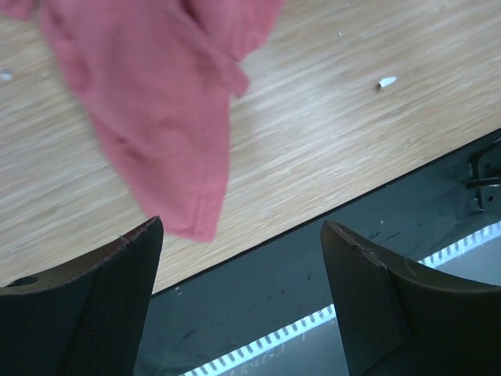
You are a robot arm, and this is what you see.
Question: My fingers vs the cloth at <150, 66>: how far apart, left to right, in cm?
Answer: Left: 7.2 centimetres.

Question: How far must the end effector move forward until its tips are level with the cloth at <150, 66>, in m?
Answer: 0.139 metres.

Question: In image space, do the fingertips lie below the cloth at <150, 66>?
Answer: Yes.

